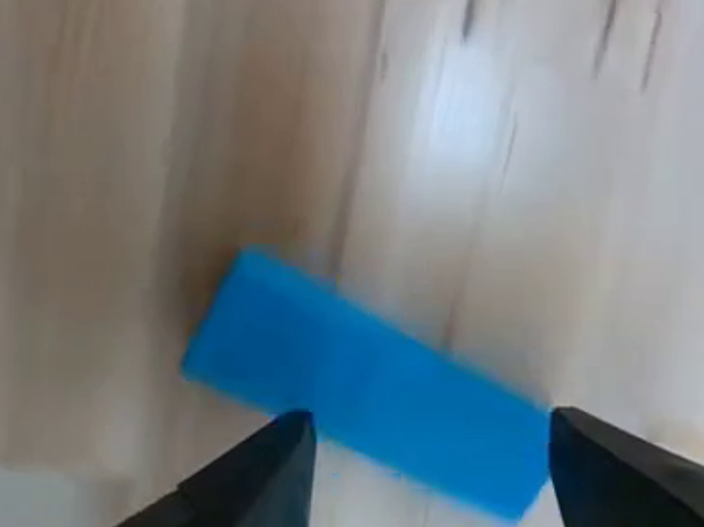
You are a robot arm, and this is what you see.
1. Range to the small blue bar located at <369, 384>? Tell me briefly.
The camera is 12.2cm from the small blue bar located at <369, 384>.
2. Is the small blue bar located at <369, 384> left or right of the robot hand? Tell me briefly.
Should be left.
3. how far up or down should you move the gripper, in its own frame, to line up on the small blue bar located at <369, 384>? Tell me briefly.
0.3cm up in the tool frame.
